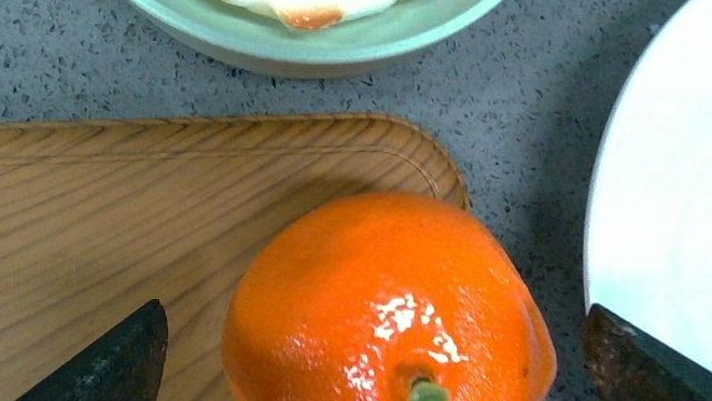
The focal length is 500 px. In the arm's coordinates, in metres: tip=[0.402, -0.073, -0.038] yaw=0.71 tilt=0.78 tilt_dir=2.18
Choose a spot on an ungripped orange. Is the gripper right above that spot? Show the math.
Ungripped orange: pixel (387, 354)
Going straight down, the gripper lands at: (374, 320)
Error right in the image ≈ 0.000 m
Error up in the image ≈ -0.006 m
Image right, in the arm's axes = (cos(yaw), sin(yaw)) = (cos(0.71), sin(0.71)) = (0.758, 0.652)
Image up, in the arm's axes = (-sin(yaw), cos(yaw)) = (-0.652, 0.758)
Move = error right * image right + error up * image up = 0.000 * (0.758, 0.652) + (-0.006) * (-0.652, 0.758) = (0.004, -0.005) m
Goal = tip + move = (0.402, -0.073) + (0.004, -0.005) = (0.406, -0.078) m
Distance to move = sqrt(0.004^2 + (-0.005)^2) = 0.006 m
Lined up (within 0.02 m)? 0.006 < 0.02, so yes
